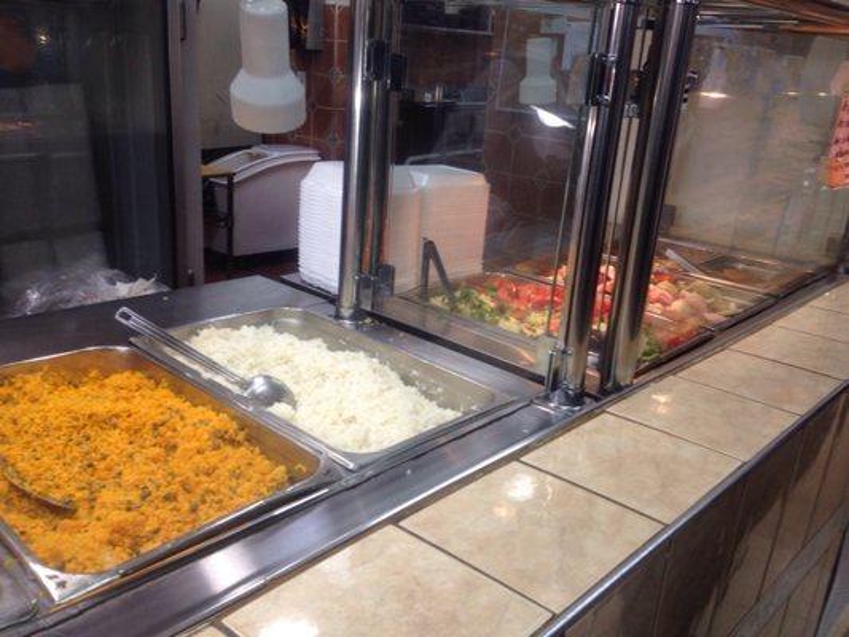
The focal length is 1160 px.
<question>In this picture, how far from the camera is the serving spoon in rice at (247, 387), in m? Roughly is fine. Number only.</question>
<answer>1.46</answer>
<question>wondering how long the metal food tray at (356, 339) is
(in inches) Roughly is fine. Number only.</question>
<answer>20</answer>
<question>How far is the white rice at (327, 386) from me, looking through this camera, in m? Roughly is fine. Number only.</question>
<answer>1.52</answer>
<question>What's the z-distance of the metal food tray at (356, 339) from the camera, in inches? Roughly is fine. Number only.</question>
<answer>65</answer>
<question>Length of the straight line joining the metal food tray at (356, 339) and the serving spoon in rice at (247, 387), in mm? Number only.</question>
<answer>225</answer>
